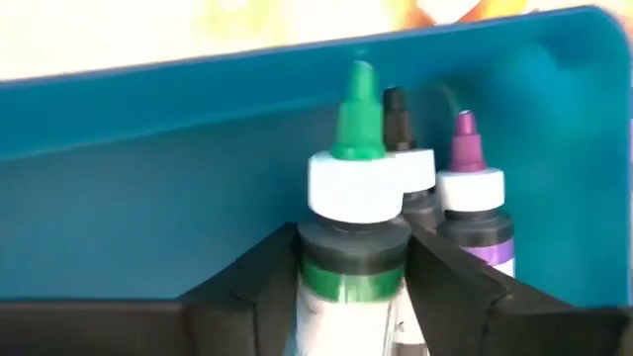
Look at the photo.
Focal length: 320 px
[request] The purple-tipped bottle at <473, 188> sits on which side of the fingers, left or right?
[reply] right
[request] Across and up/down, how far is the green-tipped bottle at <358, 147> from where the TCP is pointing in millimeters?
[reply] 0 millimetres right, 35 millimetres up
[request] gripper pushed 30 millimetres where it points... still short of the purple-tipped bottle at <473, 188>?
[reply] no
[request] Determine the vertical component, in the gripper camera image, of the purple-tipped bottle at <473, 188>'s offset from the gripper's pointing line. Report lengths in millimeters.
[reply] 12 millimetres up
